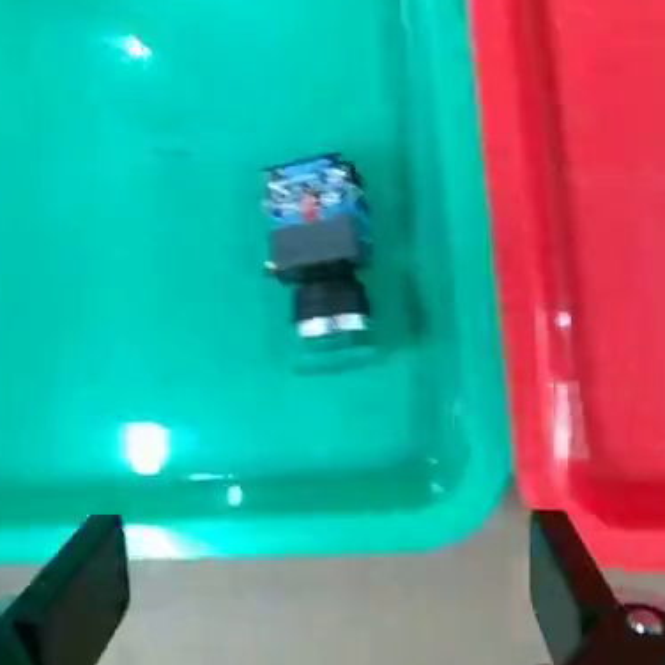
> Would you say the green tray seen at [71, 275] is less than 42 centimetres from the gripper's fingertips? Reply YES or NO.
YES
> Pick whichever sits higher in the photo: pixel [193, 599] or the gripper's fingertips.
the gripper's fingertips
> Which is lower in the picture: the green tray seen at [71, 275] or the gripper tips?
the gripper tips
